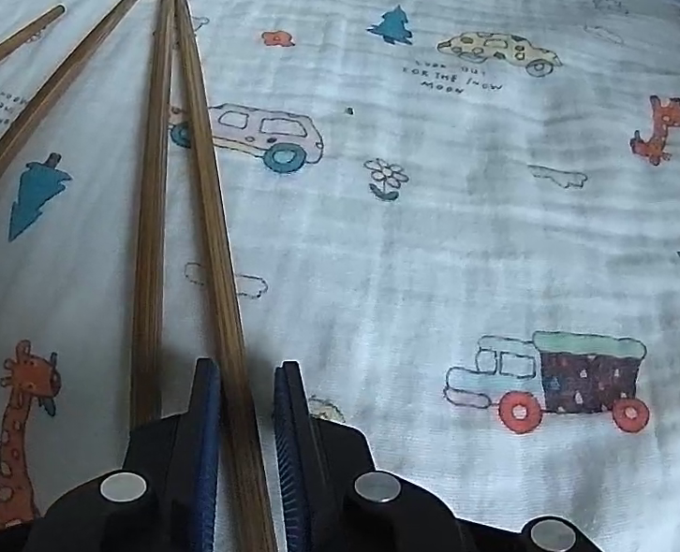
Which has the larger distance to the camera, the point at (29, 315) or the point at (52, 101)?
a: the point at (29, 315)
b: the point at (52, 101)

b: the point at (52, 101)

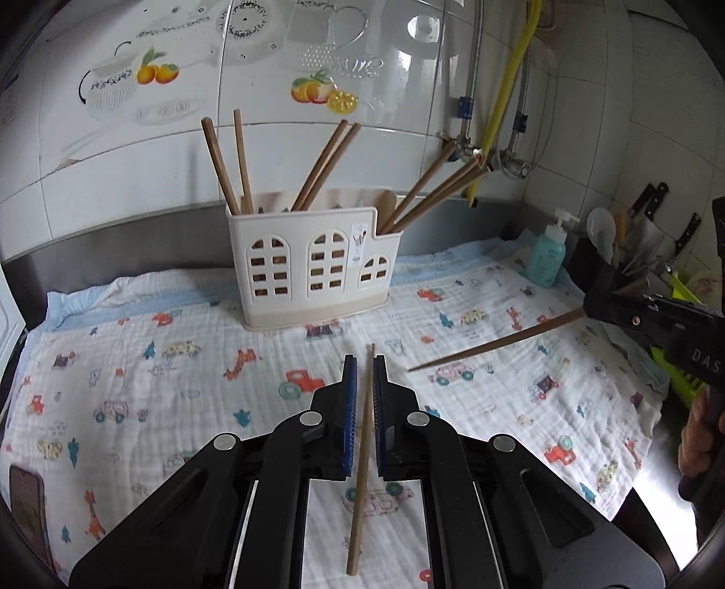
Which has the larger distance to the camera, the point at (501, 229) or the point at (486, 382)?
a: the point at (501, 229)
b: the point at (486, 382)

a: the point at (501, 229)

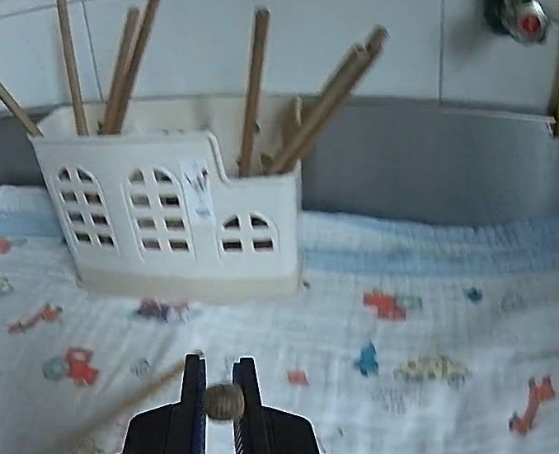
Which has the larger distance to the camera, the point at (159, 383) or the point at (457, 269)?
a: the point at (457, 269)
b: the point at (159, 383)

a: the point at (457, 269)

